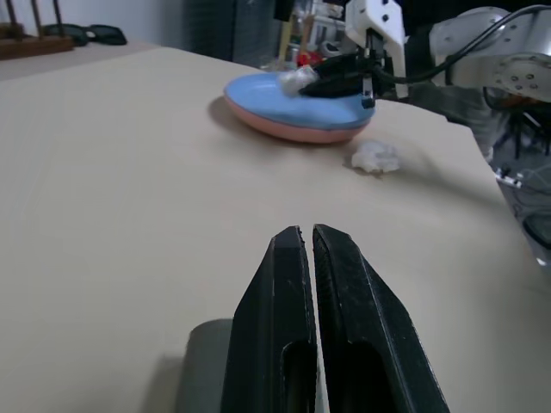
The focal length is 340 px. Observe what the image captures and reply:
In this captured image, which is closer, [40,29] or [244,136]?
[244,136]

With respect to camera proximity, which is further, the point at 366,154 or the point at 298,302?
the point at 366,154

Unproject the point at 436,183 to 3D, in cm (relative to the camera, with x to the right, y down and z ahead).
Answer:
(17.1, -2.6, 35.9)

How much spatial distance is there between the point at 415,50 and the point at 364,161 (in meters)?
0.116

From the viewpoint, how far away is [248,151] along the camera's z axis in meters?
0.351

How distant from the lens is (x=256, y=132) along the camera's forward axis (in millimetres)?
393

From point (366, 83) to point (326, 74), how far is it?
1.74 inches

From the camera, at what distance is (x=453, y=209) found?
0.321 meters

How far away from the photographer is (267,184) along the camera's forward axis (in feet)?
0.999

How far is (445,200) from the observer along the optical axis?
1.092 ft

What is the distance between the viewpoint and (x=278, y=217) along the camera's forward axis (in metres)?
0.266

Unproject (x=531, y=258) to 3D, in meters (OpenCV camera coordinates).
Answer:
(0.211, 0.042, 0.276)

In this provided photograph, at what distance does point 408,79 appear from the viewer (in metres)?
0.320

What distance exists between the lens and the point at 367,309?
6.4 centimetres

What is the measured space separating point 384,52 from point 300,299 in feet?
1.056

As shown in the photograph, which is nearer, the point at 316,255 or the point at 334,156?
the point at 316,255

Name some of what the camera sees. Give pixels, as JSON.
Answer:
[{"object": "stacked plates", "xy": [296, 116]}]

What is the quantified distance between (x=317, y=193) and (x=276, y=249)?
0.751 ft
